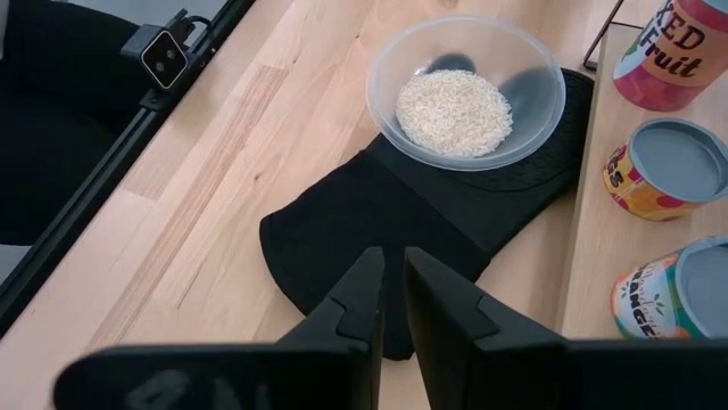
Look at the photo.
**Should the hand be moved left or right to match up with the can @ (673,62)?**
right

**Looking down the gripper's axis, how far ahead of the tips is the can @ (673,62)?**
about 0.185 m

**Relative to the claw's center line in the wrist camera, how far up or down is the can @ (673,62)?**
up: 0.059 m

